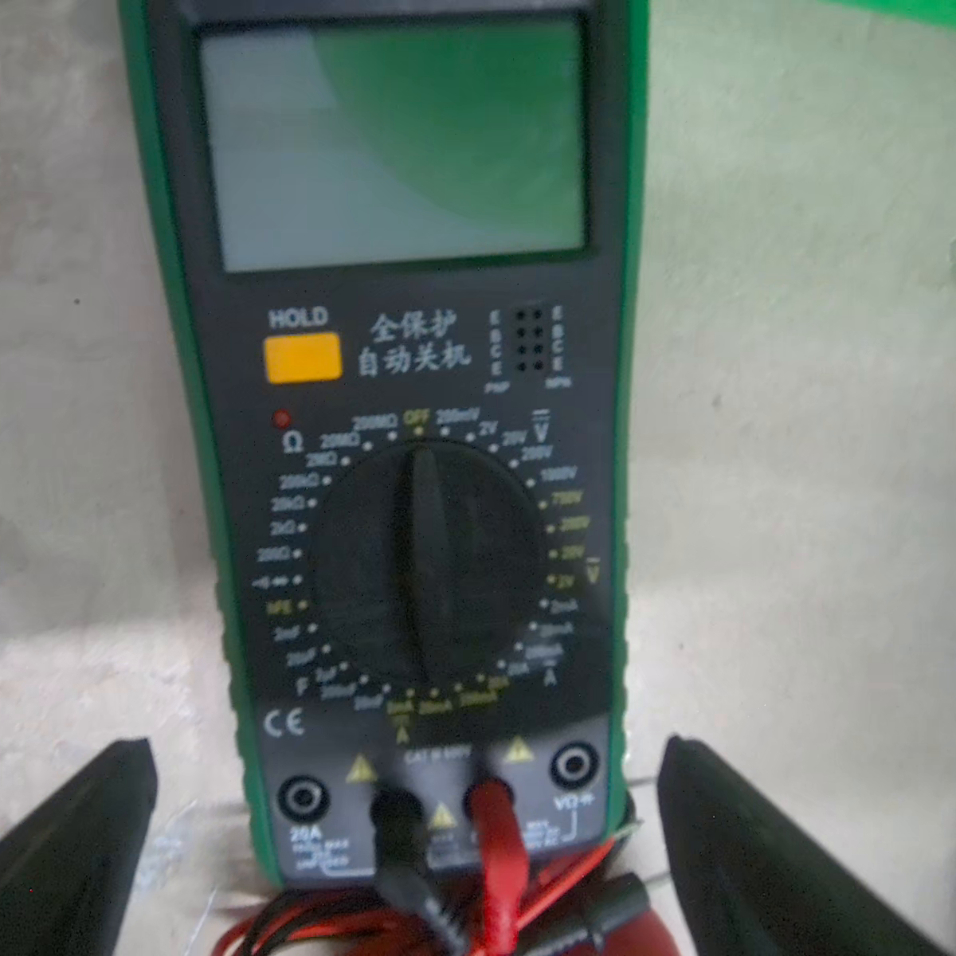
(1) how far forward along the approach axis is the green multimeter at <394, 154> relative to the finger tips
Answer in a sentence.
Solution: Only counting the approach direction, the green multimeter at <394, 154> is forward of the fingertip plane by 1.4 in.
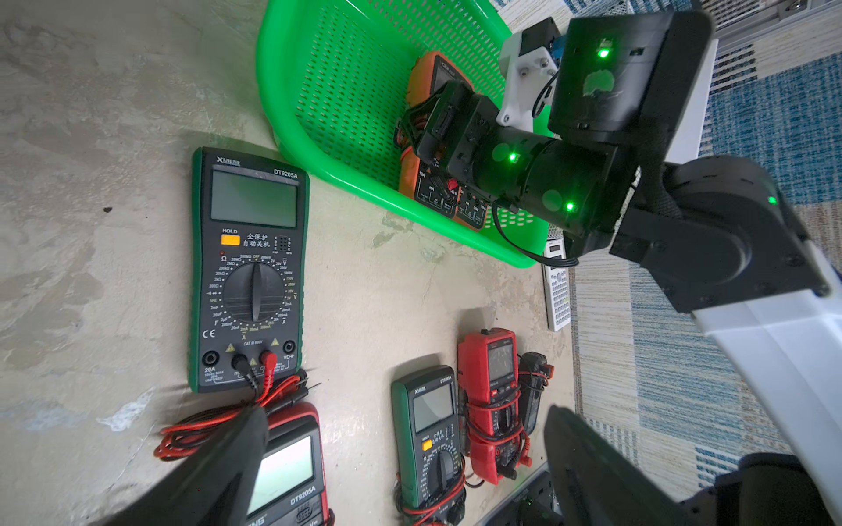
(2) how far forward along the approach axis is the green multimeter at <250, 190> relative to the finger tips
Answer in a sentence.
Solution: Only counting the approach direction, the green multimeter at <250, 190> is forward of the fingertip plane by 6.5 in.
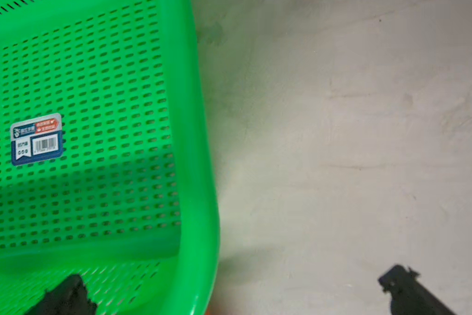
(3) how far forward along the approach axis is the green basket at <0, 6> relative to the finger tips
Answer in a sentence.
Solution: Only counting the approach direction, the green basket at <0, 6> is forward of the fingertip plane by 8.3 in.
